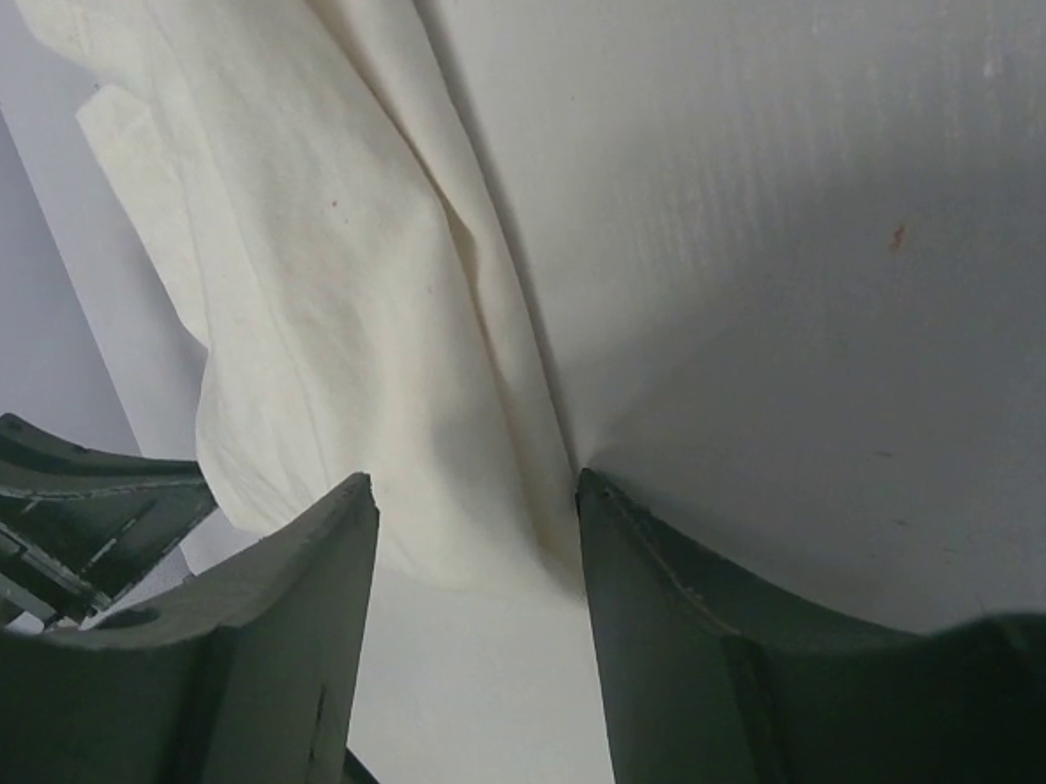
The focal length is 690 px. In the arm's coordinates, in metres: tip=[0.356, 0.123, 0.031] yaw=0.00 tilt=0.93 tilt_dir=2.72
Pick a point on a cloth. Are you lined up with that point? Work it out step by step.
Cloth: pixel (274, 131)
Where the gripper would land, going straight down: (503, 475)
Offset right in the image ≈ -0.049 m
Offset up in the image ≈ 0.068 m
Image right, in the arm's axes = (cos(yaw), sin(yaw)) = (cos(0.00), sin(0.00)) = (1.000, 0.000)
Image up, in the arm's axes = (-sin(yaw), cos(yaw)) = (0.000, 1.000)
Move = offset right · image right + offset up · image up = -0.049 · (1.000, 0.000) + 0.068 · (0.000, 1.000) = (-0.049, 0.068) m
New position = tip + move = (0.356, 0.123) + (-0.049, 0.068) = (0.307, 0.191) m
Length of the move = √((-0.049)² + 0.068²) = 0.084 m
Lined up (within 0.02 m)? 0.084 ≥ 0.02, so no
